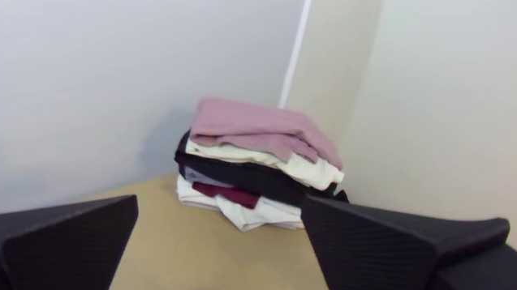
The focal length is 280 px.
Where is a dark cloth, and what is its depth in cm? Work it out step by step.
Location: (242, 198)
Edges: (192, 184), (256, 202)
Span in pixels = sqrt((256 - 192)^2 + (202 - 184)^2) = 66 px
Real span: about 13.8 cm
Depth = focal length * real span / span in pixels = 280 * 13.8 / 66 = 58.5 cm
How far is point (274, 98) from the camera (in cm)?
103.5
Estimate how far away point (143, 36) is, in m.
0.573
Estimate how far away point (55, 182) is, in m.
0.566
